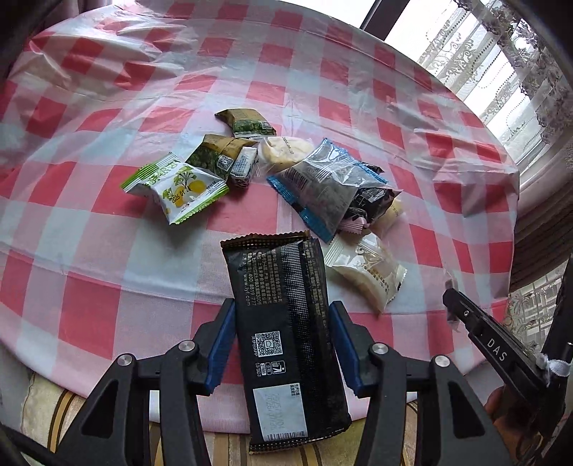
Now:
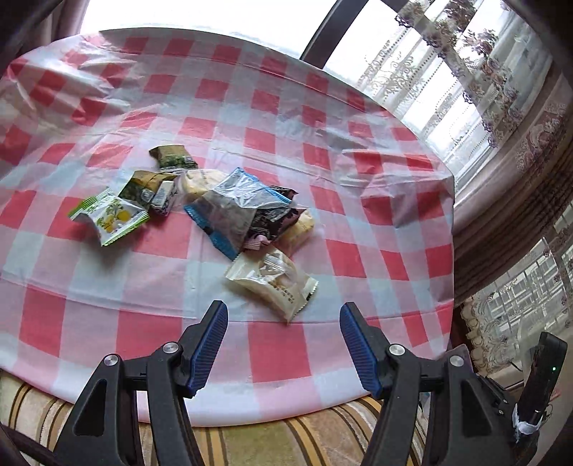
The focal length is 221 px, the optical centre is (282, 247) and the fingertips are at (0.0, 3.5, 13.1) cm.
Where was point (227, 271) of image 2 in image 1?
[324, 256]
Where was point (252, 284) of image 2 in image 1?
[350, 271]
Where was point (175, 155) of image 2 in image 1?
[250, 119]
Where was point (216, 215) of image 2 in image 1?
[310, 191]
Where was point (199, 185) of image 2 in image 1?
[284, 154]
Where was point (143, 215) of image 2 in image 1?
[221, 186]
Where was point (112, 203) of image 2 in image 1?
[182, 171]
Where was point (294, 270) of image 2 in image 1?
[389, 257]
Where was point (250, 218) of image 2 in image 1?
[351, 197]
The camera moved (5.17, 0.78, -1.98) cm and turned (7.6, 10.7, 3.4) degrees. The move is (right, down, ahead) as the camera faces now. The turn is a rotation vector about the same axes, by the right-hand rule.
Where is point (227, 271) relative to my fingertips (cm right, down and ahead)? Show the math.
In image 1: (324, 256)
Lens distortion: small
With the camera's turn undone = (324, 256) rotated by (-7.6, -10.7, -3.4) degrees = (284, 284)
Shift in x = 284 - 227 = 57 px
Pixels from centre = 284 - 282 = 2 px
Depth = (focal length * move right - pixels from centre * move ahead) / shift = (221 * 5.17 - 2 * (-1.98)) / 57 = (1142.57 - (-3.96)) / 57 = 1146.53 / 57 = 20.1 cm
Right of the camera = (x - centre x) * depth / focal length = (227 - 282) * 20.1 / 221 = -5.0 cm
Down from the camera = (y - centre y) * depth / focal length = (271 - 247) * 20.1 / 221 = 2.2 cm
Offset = (right, down, depth) - fingertips = (-5.0, 2.2, 20.1) - (0.0, 3.5, 13.1) = (-5.0, -1.3, 7.0) cm
Between the fingers? no
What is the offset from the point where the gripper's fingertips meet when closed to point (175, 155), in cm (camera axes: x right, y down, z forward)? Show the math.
In image 1: (250, 119)
Lens distortion: too large to triangulate
Depth ~ 23.7 cm
Right of the camera ~ -13.5 cm
Down from the camera ~ -11.6 cm
Offset = (right, down, depth) - fingertips = (-13.5, -11.6, 23.7) - (0.0, 3.5, 13.1) = (-13.5, -15.1, 10.6) cm
Between the fingers? no
